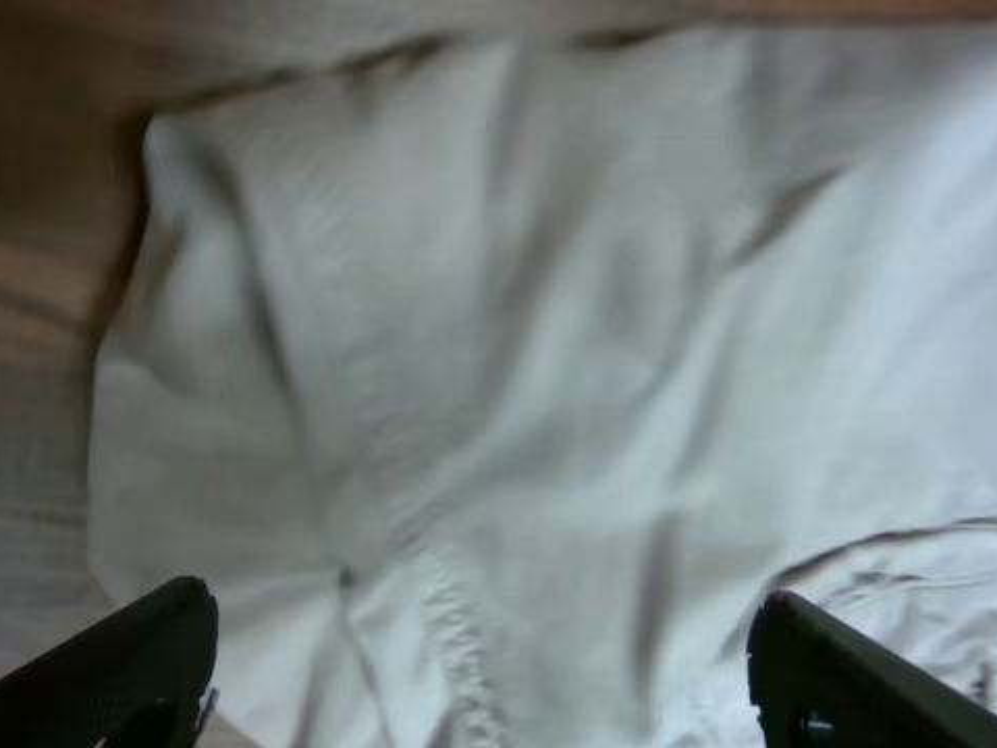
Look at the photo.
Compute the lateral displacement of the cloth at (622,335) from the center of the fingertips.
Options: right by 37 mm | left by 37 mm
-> right by 37 mm
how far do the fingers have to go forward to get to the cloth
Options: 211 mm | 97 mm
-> 97 mm
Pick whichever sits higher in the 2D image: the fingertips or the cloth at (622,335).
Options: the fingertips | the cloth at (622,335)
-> the cloth at (622,335)
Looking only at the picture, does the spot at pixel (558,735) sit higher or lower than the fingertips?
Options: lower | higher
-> lower
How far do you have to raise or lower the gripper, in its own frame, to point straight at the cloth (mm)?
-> Up by 2 mm.
